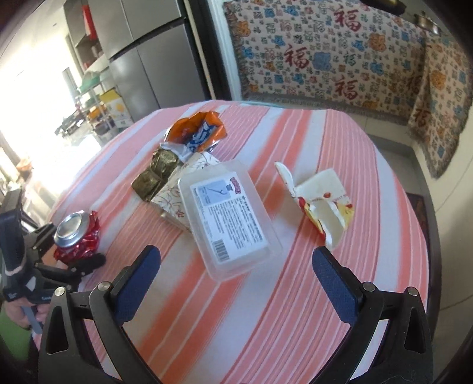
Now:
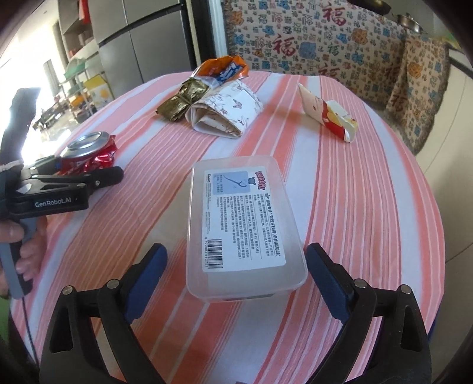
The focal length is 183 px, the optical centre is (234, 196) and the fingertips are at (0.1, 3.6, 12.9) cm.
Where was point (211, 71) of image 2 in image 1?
[184, 133]
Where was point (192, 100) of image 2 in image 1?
[162, 175]
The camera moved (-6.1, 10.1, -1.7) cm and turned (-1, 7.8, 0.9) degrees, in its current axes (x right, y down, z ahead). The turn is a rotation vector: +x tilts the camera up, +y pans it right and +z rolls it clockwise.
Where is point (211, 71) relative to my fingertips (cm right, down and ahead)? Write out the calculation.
In image 1: (184, 133)
Lens distortion: noticeable, but triangulation still works here
Corrected for the turn = (184, 133) rotated by (1, -7.8, -0.9) degrees = (155, 127)
Parallax in x = 155 − 211 = -56 px
Pixels from centre = 155 − 234 = -79 px
Depth = (focal length × move right − pixels from centre × move ahead) / parallax = (183 × (-6.1) − (-79) × (-1.7)) / (-56) = (-1116.3 − 134.3) / (-56) = -1250.6 / (-56) = 22.3 cm
Right of the camera ≈ -3.4 cm
Down from the camera ≈ -18.4 cm
From the fingertips = (right, down, depth) − fingertips = (-3.4, -18.4, 22.3) − (0.1, 3.6, 12.9) = (-3.5, -22.0, 9.4) cm
Between the fingers? no
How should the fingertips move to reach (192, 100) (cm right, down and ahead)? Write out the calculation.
In image 1: (162, 175)
Lens distortion: too large to triangulate
Depth by eye ≈ 21.8 cm
Right of the camera ≈ -5.7 cm
Down from the camera ≈ -13.0 cm
From the fingertips = (right, down, depth) − fingertips = (-5.7, -13.0, 21.8) − (0.1, 3.6, 12.9) = (-5.8, -16.6, 8.9) cm
Between the fingers? no
